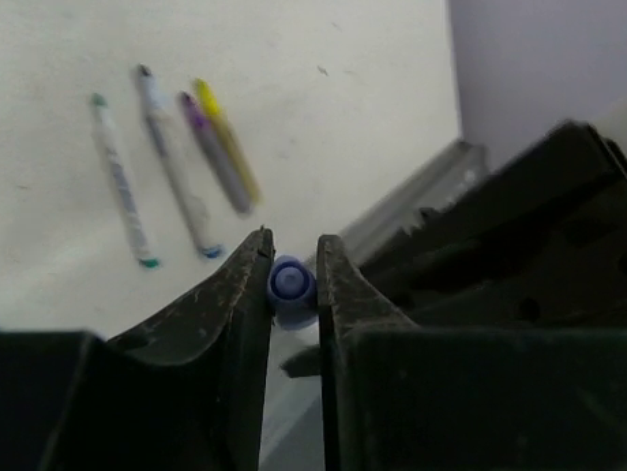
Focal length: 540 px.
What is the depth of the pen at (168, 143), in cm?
36.3
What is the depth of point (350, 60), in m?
0.506
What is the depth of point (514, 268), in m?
0.180
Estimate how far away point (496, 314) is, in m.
0.168
